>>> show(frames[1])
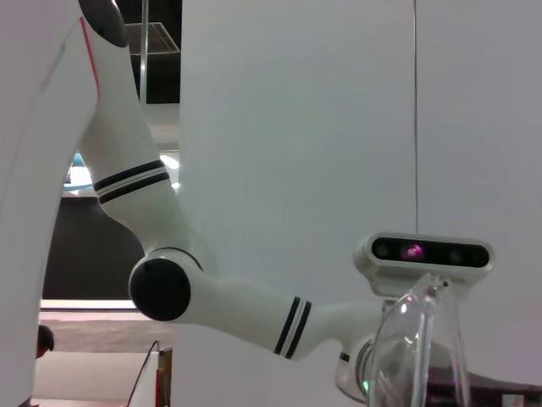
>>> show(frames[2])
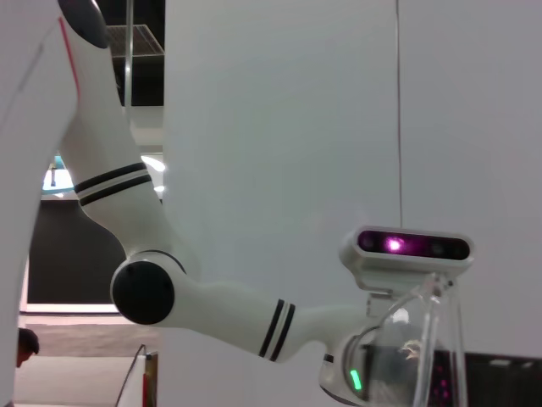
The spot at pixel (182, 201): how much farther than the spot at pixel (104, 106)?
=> Approximately 15.2in.
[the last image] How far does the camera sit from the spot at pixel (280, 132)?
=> Approximately 32.5in.
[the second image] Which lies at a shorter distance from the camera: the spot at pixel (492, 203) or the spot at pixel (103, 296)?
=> The spot at pixel (492, 203).
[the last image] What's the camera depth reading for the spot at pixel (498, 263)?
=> Approximately 30.2in.
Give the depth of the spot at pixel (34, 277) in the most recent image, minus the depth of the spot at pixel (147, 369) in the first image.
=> 122.6in.
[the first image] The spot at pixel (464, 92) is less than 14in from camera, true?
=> No.
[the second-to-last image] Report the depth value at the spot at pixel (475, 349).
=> Approximately 29.9in.
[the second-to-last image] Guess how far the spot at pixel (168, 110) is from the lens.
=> Approximately 177.8in.
